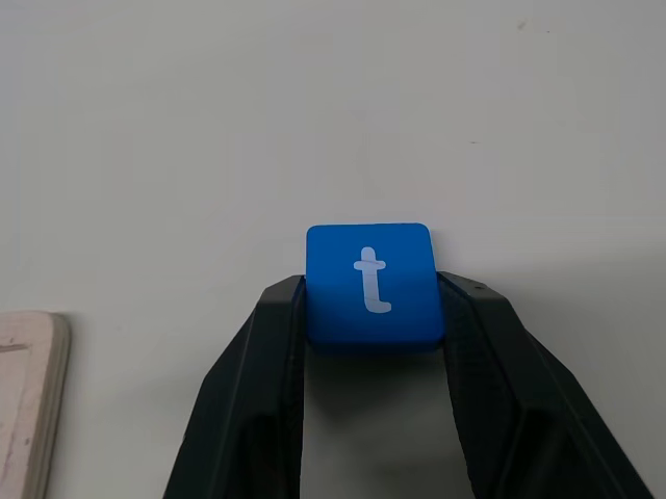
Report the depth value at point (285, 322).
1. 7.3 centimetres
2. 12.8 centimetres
1
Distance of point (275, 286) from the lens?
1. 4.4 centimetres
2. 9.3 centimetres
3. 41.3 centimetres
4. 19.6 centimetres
2
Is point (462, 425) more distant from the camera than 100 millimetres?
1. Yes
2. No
2
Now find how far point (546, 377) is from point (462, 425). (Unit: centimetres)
2.4 centimetres
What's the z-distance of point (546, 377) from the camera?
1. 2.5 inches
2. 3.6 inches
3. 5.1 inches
1
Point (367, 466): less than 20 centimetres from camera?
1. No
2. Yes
2
